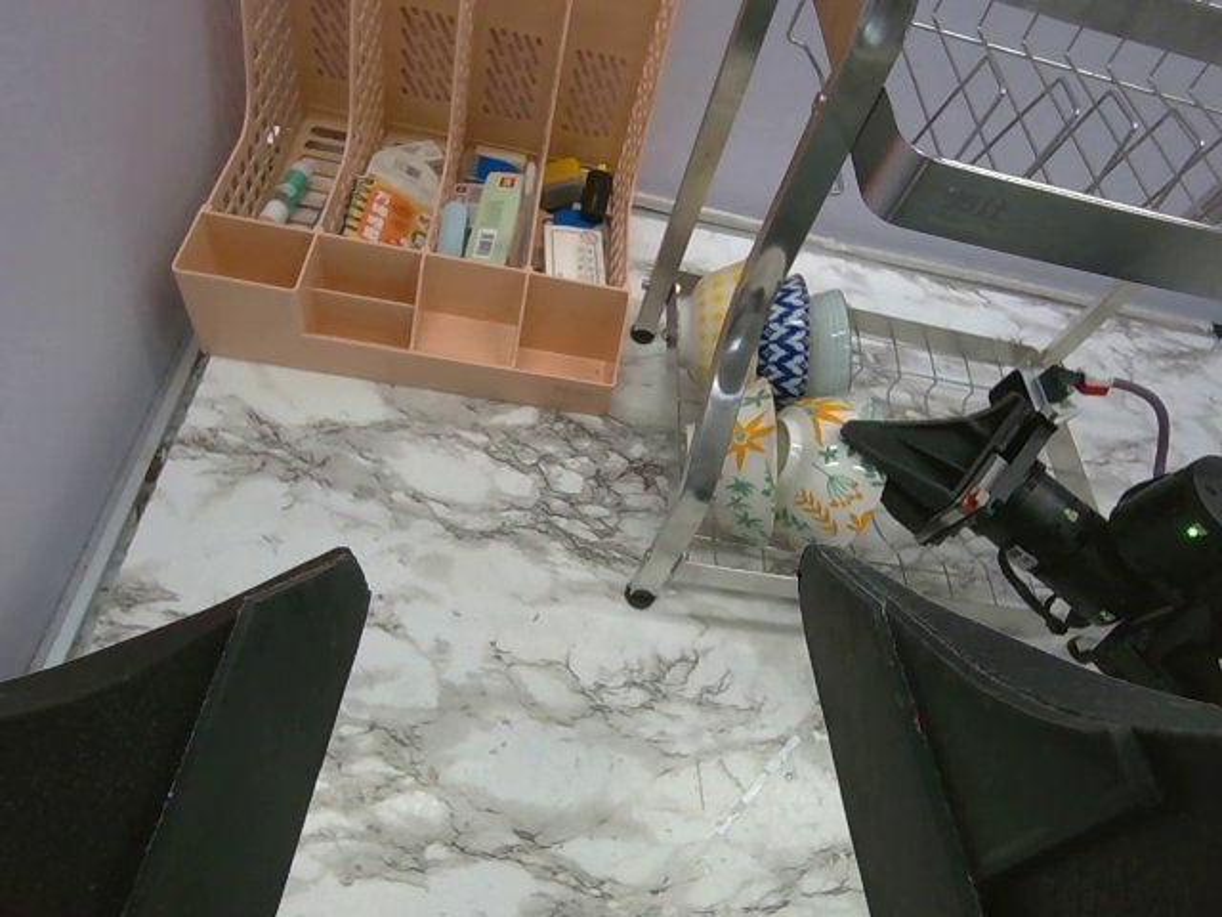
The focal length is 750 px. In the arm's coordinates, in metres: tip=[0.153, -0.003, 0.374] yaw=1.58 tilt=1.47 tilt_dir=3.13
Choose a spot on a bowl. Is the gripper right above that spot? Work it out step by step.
Bowl: at (829, 491)
Going straight down, the gripper lands at: (474, 834)
Error right in the image ≈ 0.204 m
Error up in the image ≈ 0.190 m
Image right, in the arm's axes = (cos(yaw), sin(yaw)) = (cos(1.58), sin(1.58)) = (-0.009, 1.000)
Image up, in the arm's axes = (-sin(yaw), cos(yaw)) = (-1.000, -0.009)
Move = error right * image right + error up * image up = 0.204 * (-0.009, 1.000) + 0.190 * (-1.000, -0.009) = (-0.192, 0.202) m
Goal = tip + move = (0.153, -0.003) + (-0.192, 0.202) = (-0.039, 0.199) m
Distance to move = sqrt((-0.192)^2 + 0.202^2) = 0.279 m
Lined up (within 0.02 m)? 0.279 >= 0.02, so no
